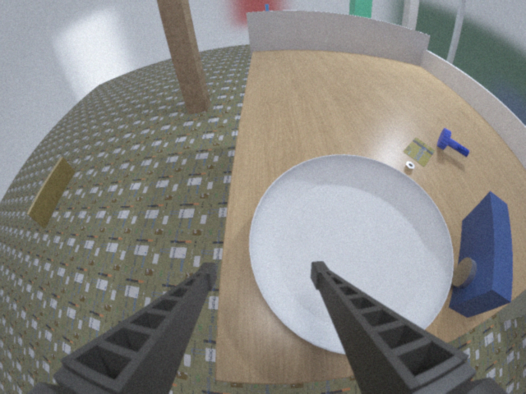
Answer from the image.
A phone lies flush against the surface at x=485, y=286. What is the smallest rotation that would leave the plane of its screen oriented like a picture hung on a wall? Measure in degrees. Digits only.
0
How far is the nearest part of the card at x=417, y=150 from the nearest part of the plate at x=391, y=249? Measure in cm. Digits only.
10
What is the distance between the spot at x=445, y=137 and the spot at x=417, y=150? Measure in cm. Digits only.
8
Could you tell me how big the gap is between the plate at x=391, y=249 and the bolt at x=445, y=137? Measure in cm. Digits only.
19
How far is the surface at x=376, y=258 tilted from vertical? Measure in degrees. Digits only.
90
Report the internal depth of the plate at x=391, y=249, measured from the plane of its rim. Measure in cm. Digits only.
3
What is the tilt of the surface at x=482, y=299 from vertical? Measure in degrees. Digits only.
1
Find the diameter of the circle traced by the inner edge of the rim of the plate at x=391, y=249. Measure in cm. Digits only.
26
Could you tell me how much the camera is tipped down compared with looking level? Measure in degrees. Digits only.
52
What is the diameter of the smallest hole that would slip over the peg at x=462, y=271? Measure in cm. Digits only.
4
